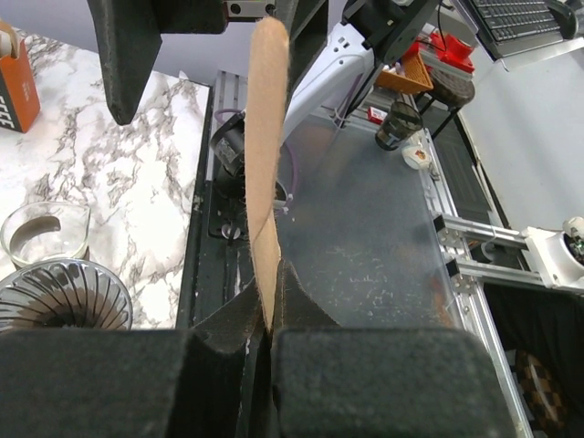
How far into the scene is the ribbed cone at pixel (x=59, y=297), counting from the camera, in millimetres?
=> Around 333 millimetres.
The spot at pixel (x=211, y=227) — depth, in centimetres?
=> Its depth is about 57.3 centimetres.
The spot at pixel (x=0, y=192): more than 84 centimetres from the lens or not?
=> no
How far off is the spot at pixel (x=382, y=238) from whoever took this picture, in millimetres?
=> That's 720 millimetres.
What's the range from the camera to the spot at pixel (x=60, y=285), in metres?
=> 0.325 metres, roughly.
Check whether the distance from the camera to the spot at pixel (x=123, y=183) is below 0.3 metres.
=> no
